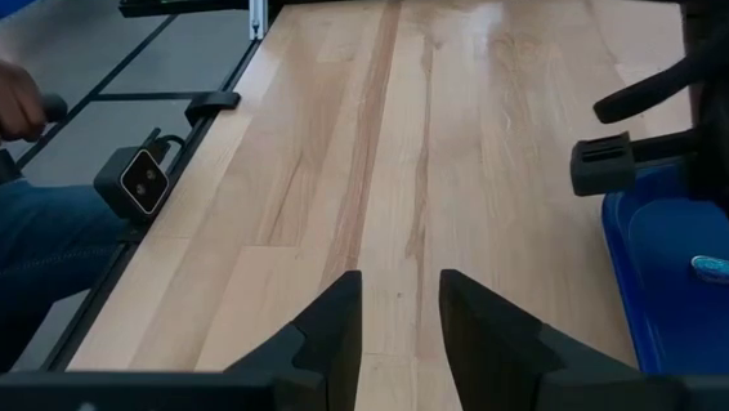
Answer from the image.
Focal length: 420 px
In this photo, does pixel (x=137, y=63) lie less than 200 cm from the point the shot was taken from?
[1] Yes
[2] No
[2] No
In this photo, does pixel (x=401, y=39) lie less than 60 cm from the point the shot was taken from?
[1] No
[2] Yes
[2] Yes
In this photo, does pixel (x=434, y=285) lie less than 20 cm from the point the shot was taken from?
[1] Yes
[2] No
[2] No
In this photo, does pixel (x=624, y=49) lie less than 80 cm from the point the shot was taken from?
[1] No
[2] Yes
[2] Yes
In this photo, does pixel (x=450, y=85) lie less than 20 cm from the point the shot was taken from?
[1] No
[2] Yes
[1] No
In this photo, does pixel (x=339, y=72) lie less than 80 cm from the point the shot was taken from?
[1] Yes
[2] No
[1] Yes
